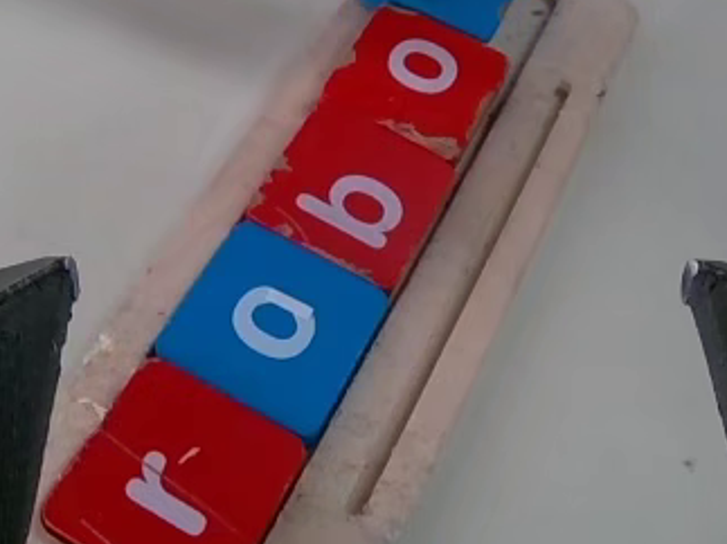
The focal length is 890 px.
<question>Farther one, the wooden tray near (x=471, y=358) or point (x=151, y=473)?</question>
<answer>the wooden tray near (x=471, y=358)</answer>
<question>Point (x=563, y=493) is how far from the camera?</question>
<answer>15.9 centimeters</answer>
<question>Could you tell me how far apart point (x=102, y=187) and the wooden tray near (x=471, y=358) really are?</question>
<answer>7.9 centimeters</answer>
